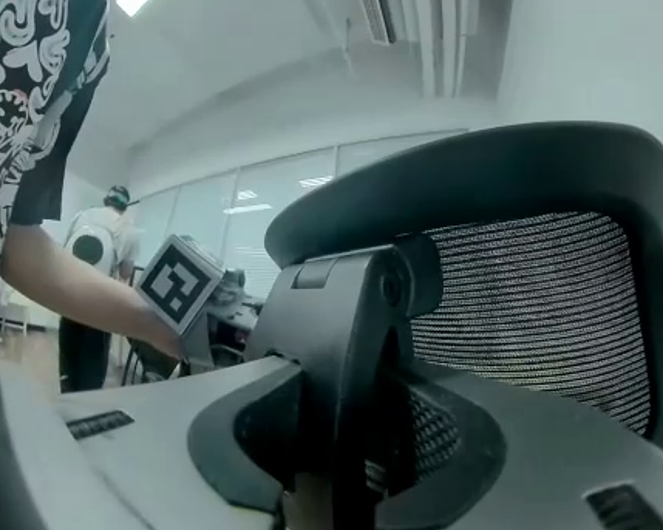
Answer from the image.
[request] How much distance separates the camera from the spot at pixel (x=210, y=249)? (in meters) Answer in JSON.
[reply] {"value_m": 2.14}
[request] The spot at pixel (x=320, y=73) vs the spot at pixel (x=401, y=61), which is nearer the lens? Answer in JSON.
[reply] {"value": "spot at pixel (x=401, y=61)"}
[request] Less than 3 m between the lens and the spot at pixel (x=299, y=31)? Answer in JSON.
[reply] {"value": true}
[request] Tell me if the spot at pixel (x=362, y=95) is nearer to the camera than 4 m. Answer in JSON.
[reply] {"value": true}
